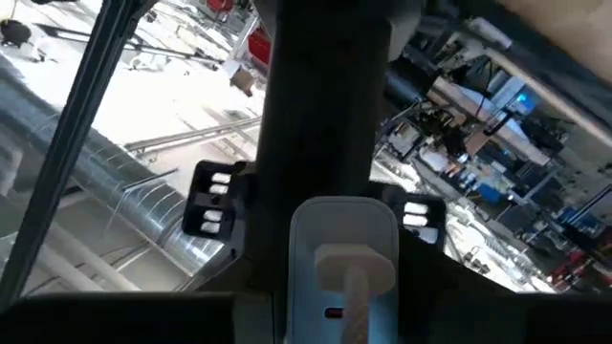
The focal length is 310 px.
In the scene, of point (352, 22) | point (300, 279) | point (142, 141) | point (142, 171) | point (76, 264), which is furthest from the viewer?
point (142, 141)

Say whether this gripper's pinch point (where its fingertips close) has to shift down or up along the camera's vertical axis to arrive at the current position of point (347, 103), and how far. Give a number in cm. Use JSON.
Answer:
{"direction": "up", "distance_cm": 5.1}

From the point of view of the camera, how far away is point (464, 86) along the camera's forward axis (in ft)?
5.53

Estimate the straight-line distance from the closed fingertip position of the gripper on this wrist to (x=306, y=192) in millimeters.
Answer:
34

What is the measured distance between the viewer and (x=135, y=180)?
2.60 meters

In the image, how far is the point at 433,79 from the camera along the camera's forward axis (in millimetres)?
394

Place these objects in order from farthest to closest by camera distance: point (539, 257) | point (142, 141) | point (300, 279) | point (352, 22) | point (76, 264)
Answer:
point (539, 257)
point (142, 141)
point (76, 264)
point (352, 22)
point (300, 279)

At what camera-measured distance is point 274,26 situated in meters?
0.15

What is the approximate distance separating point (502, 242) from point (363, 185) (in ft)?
14.98

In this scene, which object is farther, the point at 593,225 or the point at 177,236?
the point at 593,225

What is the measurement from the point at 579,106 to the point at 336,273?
463mm

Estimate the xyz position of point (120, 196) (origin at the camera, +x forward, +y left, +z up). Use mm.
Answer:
(2484, 1509, -176)

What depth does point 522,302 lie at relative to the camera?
0.04 metres

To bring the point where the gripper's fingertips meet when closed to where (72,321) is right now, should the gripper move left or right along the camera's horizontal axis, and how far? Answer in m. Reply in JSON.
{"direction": "left", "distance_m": 0.038}

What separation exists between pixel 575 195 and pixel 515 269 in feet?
3.71

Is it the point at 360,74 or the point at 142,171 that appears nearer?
the point at 360,74

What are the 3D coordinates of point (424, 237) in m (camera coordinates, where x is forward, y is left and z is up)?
(0.205, -0.077, -0.042)

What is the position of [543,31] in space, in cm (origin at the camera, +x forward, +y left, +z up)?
(31.5, -24.3, 14.8)

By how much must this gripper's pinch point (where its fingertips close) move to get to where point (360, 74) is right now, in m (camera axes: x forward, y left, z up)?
(0.029, -0.014, 0.064)

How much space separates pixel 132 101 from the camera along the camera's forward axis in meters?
3.44

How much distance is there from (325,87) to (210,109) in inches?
171.73

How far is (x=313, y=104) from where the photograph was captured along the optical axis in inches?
5.52

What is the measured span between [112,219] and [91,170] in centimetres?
44.9

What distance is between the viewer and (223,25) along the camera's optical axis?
4.39 meters

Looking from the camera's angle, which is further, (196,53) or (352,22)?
(196,53)

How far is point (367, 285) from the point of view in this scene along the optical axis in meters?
0.07

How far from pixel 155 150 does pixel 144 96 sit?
766 millimetres
